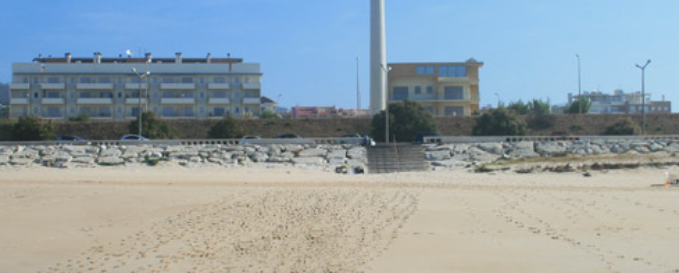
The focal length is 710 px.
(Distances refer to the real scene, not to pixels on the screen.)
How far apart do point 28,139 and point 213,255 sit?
44004mm

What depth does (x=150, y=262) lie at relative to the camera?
10221mm

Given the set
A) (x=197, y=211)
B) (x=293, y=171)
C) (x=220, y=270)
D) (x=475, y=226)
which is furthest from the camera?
(x=293, y=171)

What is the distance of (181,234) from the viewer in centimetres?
1260

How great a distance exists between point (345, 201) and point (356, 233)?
484 cm

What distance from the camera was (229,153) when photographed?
3557 cm

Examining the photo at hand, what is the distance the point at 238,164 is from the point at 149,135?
2066 cm

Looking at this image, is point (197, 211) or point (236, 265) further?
point (197, 211)

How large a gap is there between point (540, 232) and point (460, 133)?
45.4 metres

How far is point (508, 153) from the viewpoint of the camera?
3608 cm

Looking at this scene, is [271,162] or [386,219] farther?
[271,162]

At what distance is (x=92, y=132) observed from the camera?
59.4 m

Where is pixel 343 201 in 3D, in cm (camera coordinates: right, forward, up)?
(11, 1735, -158)

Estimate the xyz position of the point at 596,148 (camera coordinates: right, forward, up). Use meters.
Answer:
(13.88, 37.95, -0.68)

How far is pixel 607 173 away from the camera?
1038 inches

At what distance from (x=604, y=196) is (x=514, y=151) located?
58.2 feet

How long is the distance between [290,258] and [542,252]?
373 centimetres

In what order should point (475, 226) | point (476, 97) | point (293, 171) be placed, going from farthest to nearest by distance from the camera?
point (476, 97)
point (293, 171)
point (475, 226)

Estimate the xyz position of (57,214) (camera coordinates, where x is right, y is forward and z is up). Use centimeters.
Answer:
(-607, 1577, -168)

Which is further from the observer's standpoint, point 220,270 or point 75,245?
point 75,245

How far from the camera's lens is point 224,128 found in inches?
2028

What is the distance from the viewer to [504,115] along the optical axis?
162 ft

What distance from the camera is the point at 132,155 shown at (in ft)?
114
